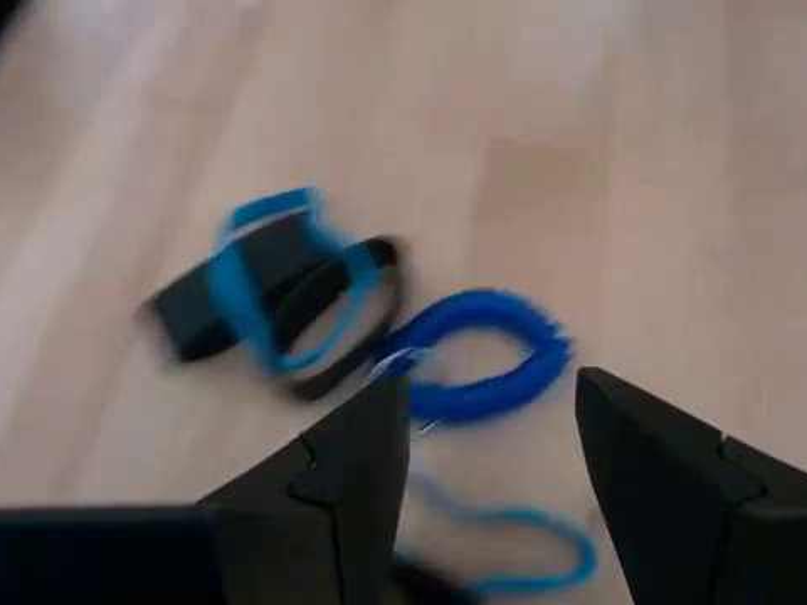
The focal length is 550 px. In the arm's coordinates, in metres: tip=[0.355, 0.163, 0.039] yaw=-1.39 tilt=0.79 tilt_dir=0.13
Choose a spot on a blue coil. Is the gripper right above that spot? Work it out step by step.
Blue coil: at (481, 350)
Going straight down, the gripper lands at: (477, 441)
Error right in the image ≈ 0.001 m
Error up in the image ≈ 0.027 m
Image right, in the arm's axes = (cos(yaw), sin(yaw)) = (cos(-1.39), sin(-1.39)) = (0.180, -0.984)
Image up, in the arm's axes = (-sin(yaw), cos(yaw)) = (0.984, 0.180)
Move = error right * image right + error up * image up = 0.001 * (0.180, -0.984) + 0.027 * (0.984, 0.180) = (0.027, 0.004) m
Goal = tip + move = (0.355, 0.163) + (0.027, 0.004) = (0.382, 0.167) m
Length of the move = sqrt(0.027^2 + 0.004^2) = 0.027 m
Lined up (within 0.02 m)? 0.027 >= 0.02, so no
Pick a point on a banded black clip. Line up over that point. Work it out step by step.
Banded black clip: at (258, 303)
Going straight down, the gripper lands at: (477, 441)
Error right in the image ≈ -0.062 m
Error up in the image ≈ 0.033 m
Image right, in the arm's axes = (cos(yaw), sin(yaw)) = (cos(-1.39), sin(-1.39)) = (0.180, -0.984)
Image up, in the arm's axes = (-sin(yaw), cos(yaw)) = (0.984, 0.180)
Move = error right * image right + error up * image up = -0.062 * (0.180, -0.984) + 0.033 * (0.984, 0.180) = (0.021, 0.067) m
Goal = tip + move = (0.355, 0.163) + (0.021, 0.067) = (0.376, 0.230) m
Length of the move = sqrt(0.021^2 + 0.067^2) = 0.070 m
Lined up to begin with (within 0.02 m)? 0.070 >= 0.02, so no
